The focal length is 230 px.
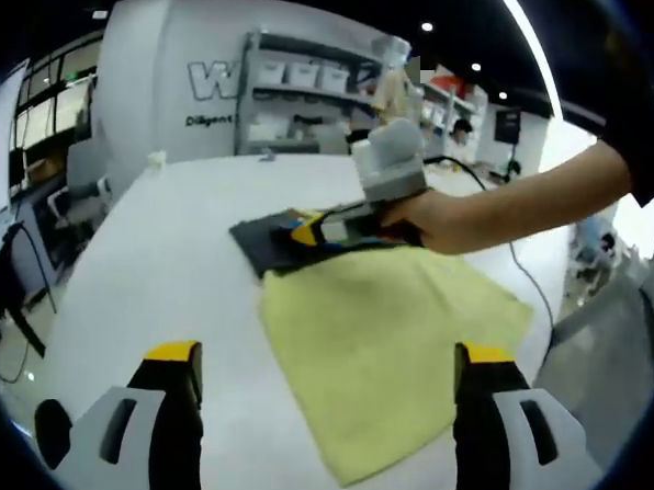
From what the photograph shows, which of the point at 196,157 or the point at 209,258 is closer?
the point at 209,258

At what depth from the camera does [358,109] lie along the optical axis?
2968mm

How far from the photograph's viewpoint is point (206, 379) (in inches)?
6.31

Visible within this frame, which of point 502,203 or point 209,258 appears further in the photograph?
point 209,258

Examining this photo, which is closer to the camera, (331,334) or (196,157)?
(331,334)

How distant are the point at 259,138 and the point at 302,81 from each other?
2.456 feet

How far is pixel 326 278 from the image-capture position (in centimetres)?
30.0

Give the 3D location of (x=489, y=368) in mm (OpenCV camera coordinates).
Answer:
(69, 53, 71)

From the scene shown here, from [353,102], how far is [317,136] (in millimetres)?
1302

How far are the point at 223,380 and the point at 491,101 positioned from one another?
629.7 centimetres

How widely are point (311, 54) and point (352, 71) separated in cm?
76.1

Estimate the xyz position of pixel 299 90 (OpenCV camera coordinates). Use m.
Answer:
(-0.276, -1.503, 1.903)

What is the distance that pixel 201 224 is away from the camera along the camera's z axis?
1.291 feet

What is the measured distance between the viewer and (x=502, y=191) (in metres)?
0.167

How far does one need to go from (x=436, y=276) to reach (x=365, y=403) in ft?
0.778

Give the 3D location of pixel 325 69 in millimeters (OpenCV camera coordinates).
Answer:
(-21, -1804, 1908)

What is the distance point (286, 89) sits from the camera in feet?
6.079

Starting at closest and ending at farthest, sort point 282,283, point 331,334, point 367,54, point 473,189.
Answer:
1. point 331,334
2. point 282,283
3. point 473,189
4. point 367,54

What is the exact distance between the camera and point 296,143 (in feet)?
6.953

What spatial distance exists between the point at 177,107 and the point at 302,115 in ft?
5.084

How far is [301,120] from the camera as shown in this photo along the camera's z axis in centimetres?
265.1

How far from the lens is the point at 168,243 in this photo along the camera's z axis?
0.323 metres

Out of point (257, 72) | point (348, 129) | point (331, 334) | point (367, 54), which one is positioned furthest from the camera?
point (348, 129)
